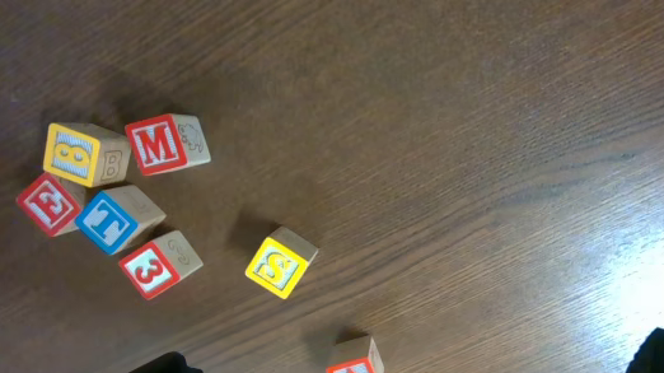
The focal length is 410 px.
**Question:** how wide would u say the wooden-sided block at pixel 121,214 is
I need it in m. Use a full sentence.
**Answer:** The real-world width of the wooden-sided block at pixel 121,214 is close to 0.041 meters.

